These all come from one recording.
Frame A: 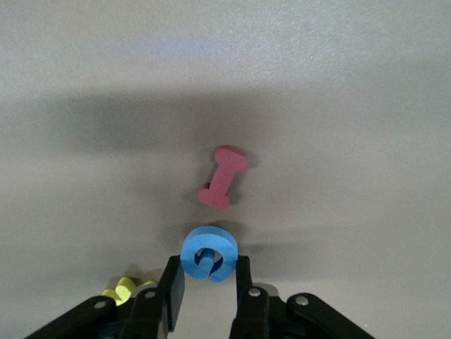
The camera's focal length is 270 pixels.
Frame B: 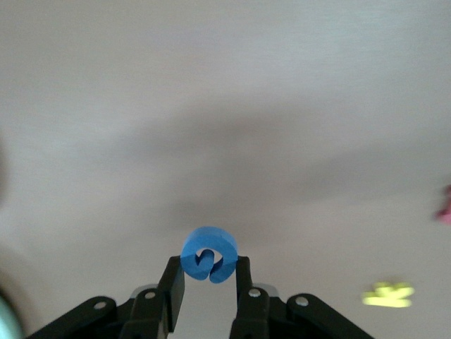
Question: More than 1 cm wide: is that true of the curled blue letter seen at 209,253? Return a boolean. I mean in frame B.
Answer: true

